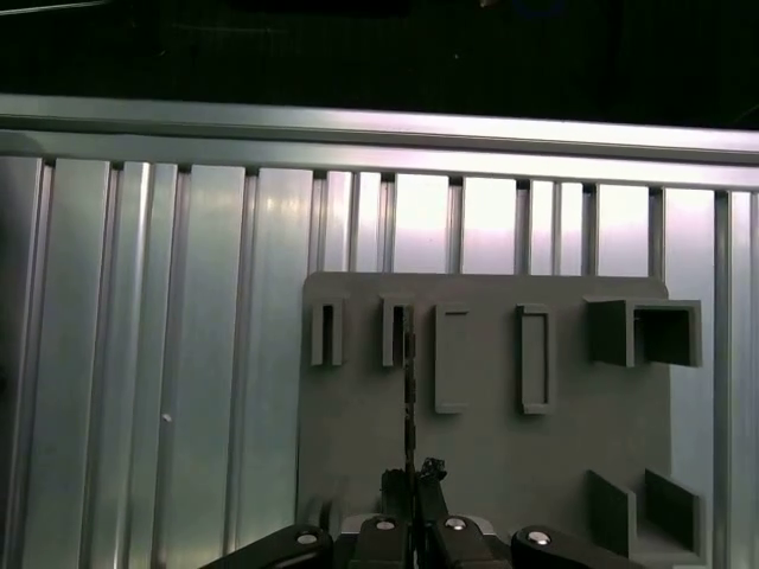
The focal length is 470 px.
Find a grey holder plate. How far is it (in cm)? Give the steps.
Position in the image: (543, 382)
Edge pixels: (300, 414), (669, 421)
Apparent size = √((669 − 300)² + (421 − 414)²) = 369 px
Physical size ≈ 20.7 cm
Distance from the camera = focal length × physical size / apparent size = 470 × 20.7 / 369 = 26.4 cm
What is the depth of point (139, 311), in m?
0.265
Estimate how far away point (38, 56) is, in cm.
107.4
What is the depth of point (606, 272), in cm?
27.2
